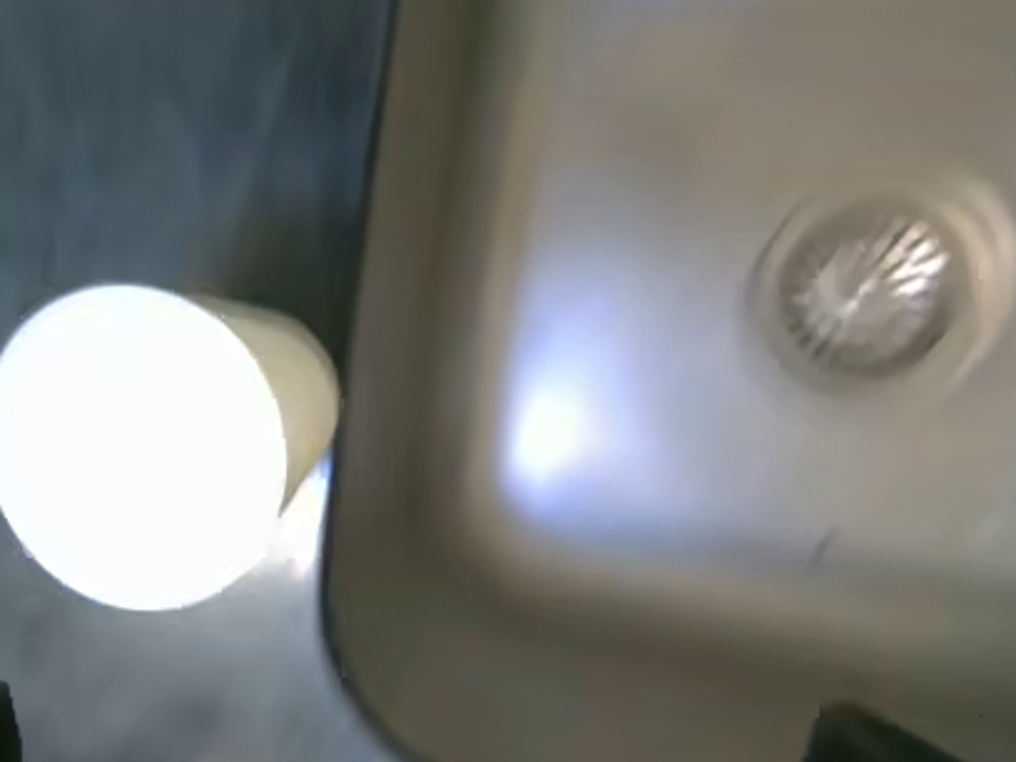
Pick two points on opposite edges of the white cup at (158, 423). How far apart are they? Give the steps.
Actual size ≈ 8.0 cm
Endpoints: (128, 610), (180, 295)
Apparent size = √((180 - 128)² + (610 - 295)²) = 319 px
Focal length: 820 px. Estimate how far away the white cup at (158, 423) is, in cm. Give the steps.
Depth = focal length × actual size / apparent size = 820 × 8.0 / 319 = 20.6 cm
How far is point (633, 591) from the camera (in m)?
0.269
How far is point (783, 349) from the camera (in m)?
0.246
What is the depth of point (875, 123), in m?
0.225
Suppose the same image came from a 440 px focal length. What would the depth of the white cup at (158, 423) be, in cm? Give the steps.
Depth = focal length × actual size / apparent size = 440 × 8.0 / 319 = 11.0 cm
